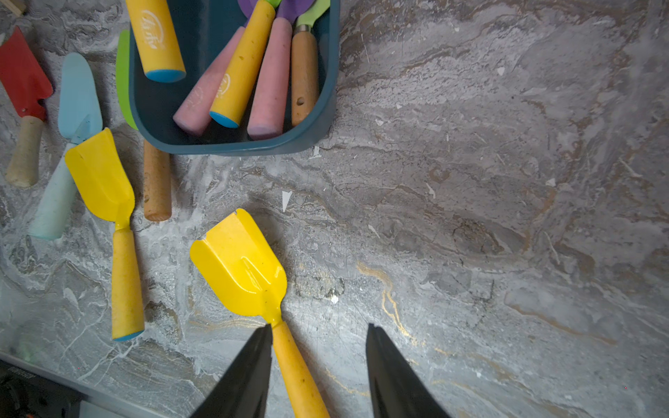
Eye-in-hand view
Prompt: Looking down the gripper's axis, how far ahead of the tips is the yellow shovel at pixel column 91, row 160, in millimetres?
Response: About 183 millimetres, forward only.

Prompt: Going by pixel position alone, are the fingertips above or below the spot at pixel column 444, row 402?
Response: In the photo, the fingertips are above the spot at pixel column 444, row 402.

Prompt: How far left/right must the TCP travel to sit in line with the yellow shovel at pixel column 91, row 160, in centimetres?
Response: It comes to 25.0 centimetres to the left.

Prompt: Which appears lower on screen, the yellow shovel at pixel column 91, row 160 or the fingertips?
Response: In the camera image, the fingertips appear lower than the yellow shovel at pixel column 91, row 160.

